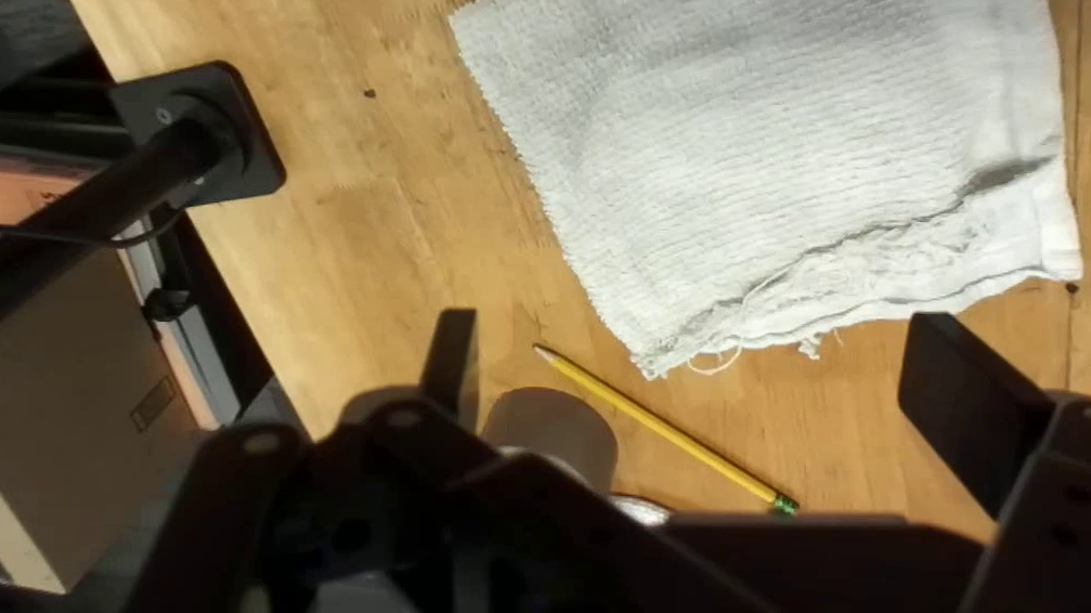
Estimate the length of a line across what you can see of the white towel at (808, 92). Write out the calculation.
Physical span ≈ 21.9 cm
Edge pixels: (528, 170), (1050, 25)
Span in pixels = √((1050 − 528)² + (170 − 25)²) = 542 px
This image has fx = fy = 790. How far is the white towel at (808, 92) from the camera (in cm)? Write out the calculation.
Distance from the camera = focal length × physical span / span in pixels = 790 × 21.9 / 542 = 31.9 cm
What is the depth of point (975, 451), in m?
0.13
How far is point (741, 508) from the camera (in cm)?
48.1
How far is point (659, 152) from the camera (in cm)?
36.1
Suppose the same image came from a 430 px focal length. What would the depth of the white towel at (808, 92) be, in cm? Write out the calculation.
Distance from the camera = focal length × physical span / span in pixels = 430 × 21.9 / 542 = 17.4 cm
